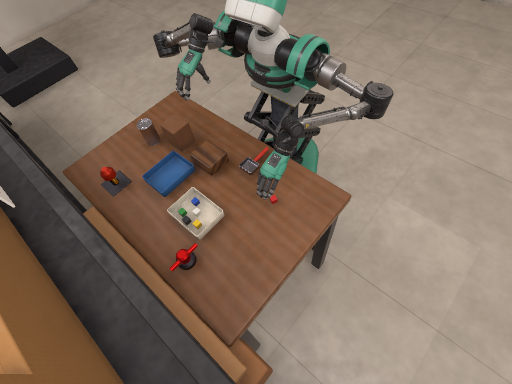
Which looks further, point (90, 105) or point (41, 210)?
point (90, 105)

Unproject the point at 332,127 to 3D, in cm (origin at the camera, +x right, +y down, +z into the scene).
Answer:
(63.6, -53.6, 239.3)

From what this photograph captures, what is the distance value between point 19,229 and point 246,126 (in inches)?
73.43

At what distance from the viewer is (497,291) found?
1.616 meters

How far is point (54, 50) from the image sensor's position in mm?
3135

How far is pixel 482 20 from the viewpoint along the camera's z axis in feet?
9.833

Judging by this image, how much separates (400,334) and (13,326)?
1.681 m

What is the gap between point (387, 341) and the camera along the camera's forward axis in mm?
1536

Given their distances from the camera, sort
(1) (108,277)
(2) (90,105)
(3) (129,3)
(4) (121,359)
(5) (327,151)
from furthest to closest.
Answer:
1. (3) (129,3)
2. (2) (90,105)
3. (5) (327,151)
4. (1) (108,277)
5. (4) (121,359)

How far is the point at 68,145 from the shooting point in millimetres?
2575

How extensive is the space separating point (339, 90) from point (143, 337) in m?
2.542

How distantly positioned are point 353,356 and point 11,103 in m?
3.726

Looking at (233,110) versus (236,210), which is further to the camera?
(233,110)

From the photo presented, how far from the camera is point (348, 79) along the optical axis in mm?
1030

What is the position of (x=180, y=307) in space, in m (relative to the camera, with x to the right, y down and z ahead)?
(-0.243, 0.371, 0.925)

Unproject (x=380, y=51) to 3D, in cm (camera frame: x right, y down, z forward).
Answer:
(124.5, -140.5, 287.9)

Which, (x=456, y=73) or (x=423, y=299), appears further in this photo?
(x=456, y=73)

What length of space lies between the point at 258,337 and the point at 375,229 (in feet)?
3.254

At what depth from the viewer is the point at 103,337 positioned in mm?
691

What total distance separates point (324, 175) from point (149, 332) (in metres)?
1.708

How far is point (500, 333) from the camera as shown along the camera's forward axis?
1508 mm

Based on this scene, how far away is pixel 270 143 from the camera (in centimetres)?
190.4

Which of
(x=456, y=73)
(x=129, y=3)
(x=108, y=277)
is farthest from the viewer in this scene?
(x=129, y=3)
